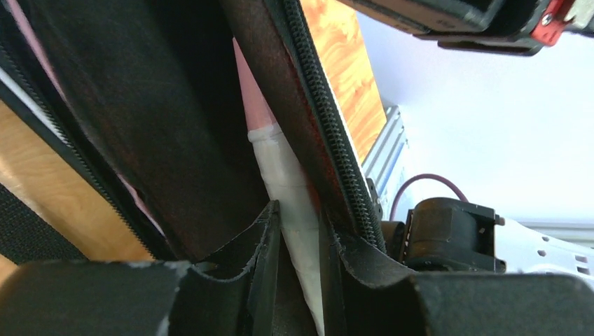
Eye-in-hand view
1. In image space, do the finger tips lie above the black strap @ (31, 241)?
Yes.
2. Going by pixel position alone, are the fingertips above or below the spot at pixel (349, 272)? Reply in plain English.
The fingertips appear above the spot at pixel (349, 272) in the camera image.
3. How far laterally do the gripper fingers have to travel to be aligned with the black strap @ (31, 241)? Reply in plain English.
The left/right gap between the gripper fingers and the black strap @ (31, 241) measures 4.7 inches to the left.
